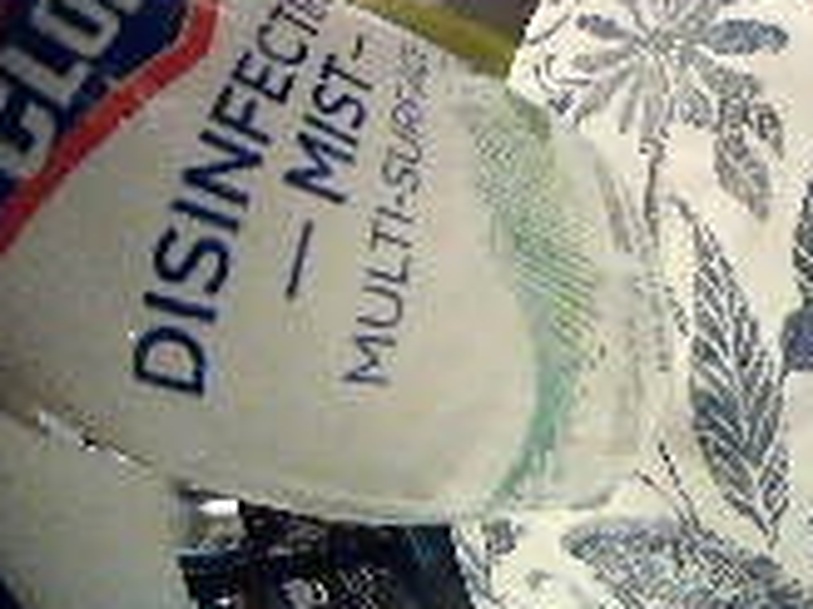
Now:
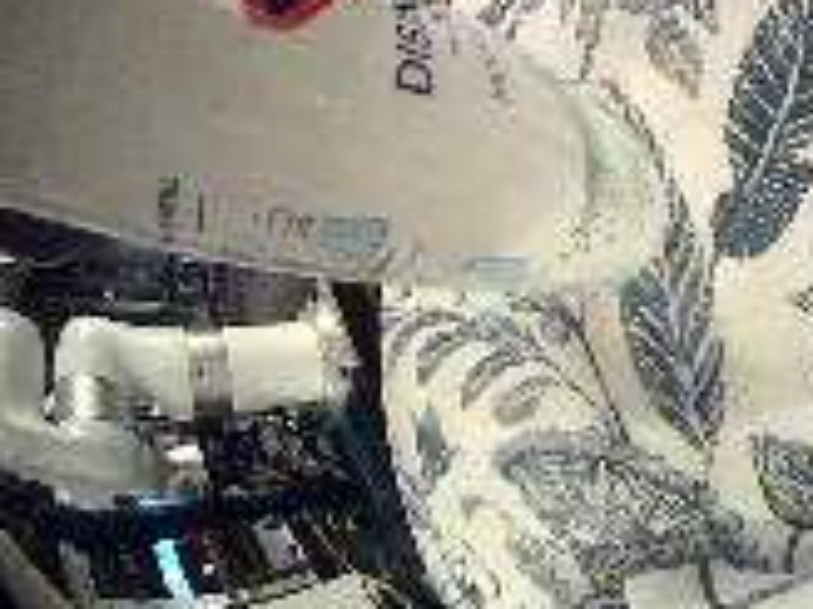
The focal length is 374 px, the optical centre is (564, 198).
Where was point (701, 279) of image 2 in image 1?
[771, 391]
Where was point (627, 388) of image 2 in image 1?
[699, 483]
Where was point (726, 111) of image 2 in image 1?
[795, 235]
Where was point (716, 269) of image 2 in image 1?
[785, 382]
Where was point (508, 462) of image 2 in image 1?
[577, 543]
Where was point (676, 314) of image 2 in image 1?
[747, 420]
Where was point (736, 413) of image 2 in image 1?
[799, 501]
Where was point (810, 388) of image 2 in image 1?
out of view
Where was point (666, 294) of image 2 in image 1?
[738, 403]
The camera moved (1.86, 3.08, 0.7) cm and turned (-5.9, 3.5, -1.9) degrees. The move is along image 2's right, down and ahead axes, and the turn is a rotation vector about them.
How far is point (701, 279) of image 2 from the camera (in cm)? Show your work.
In image 1: (771, 391)
Lens distortion: too large to triangulate
Depth ≈ 11.2 cm
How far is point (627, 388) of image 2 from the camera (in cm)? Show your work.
In image 1: (699, 483)
Lens distortion: too large to triangulate
Depth ≈ 12.2 cm
